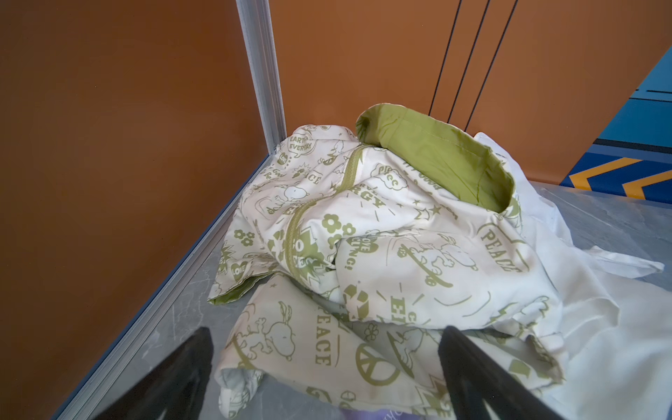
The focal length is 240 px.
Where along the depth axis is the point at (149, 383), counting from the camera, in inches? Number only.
2.5
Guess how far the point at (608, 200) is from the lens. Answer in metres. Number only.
0.402
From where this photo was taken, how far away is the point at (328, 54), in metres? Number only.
0.455
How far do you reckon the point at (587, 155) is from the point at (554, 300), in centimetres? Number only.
43.8
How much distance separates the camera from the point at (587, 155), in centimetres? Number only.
43.1
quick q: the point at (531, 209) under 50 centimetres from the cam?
Yes
